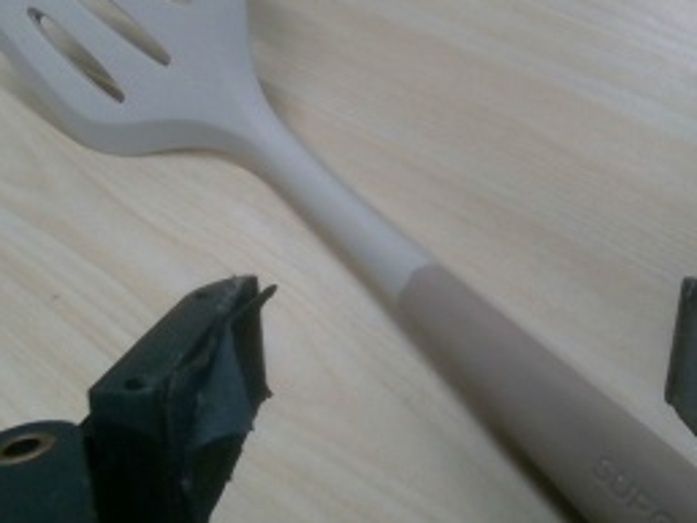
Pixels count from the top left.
Compare the depth of the point at <400, 470> and the point at <272, 172>; which is closer to the camera?
The point at <400, 470>.
Tell me how far into the scene the point at <343, 115> sits, measured from the camera.
About 20.7 cm.
The point at <538, 237> or the point at <391, 82>: which one is farther away from the camera?
The point at <391, 82>.
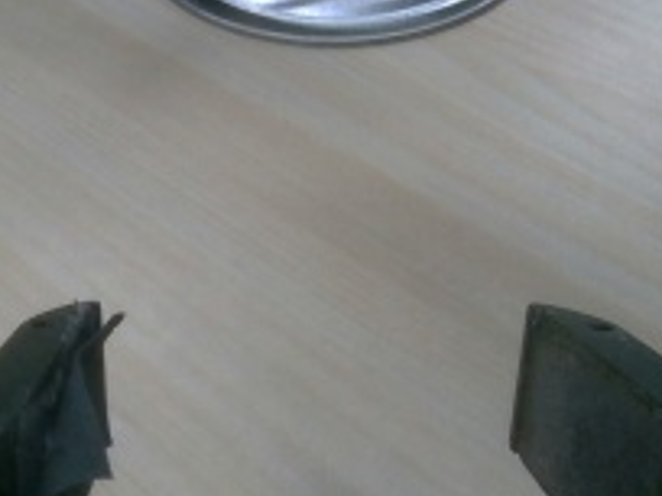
Tell me how far into the scene the point at <394, 69> sits, measured from the camera.
About 22.5 cm.
